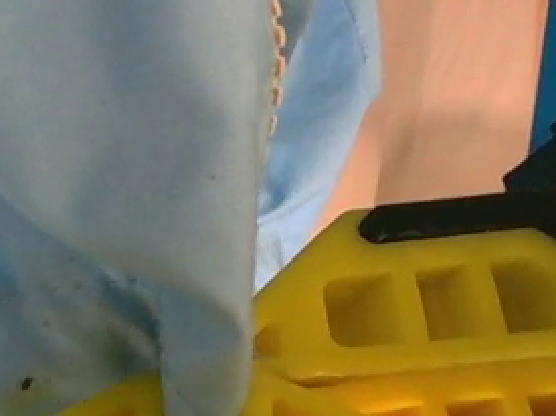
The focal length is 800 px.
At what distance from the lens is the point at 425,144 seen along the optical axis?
803mm

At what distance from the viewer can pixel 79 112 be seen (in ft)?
0.277

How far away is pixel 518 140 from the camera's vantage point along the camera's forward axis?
781 mm

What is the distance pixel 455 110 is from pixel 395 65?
0.075 meters

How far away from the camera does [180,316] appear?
7.7 cm

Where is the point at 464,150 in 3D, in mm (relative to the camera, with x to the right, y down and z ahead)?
(179, -58, 793)

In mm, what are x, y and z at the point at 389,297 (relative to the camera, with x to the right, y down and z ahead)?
(15, 12, 116)

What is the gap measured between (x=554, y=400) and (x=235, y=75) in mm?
61

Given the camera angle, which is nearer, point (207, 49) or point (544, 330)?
point (207, 49)

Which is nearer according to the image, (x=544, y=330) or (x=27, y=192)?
(x=27, y=192)

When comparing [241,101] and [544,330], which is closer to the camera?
[241,101]

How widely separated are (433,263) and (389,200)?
697 mm

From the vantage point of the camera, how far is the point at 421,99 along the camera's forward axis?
807mm

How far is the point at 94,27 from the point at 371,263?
54 mm

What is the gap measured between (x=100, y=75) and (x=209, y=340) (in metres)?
0.031

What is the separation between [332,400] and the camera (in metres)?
0.087

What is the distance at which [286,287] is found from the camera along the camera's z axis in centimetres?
11.5

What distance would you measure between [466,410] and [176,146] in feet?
0.180

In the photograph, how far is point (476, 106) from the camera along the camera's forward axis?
0.792 meters

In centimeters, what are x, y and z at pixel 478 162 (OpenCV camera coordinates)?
(19.1, -4.6, 78.9)

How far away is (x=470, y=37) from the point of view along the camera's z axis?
79.8 cm
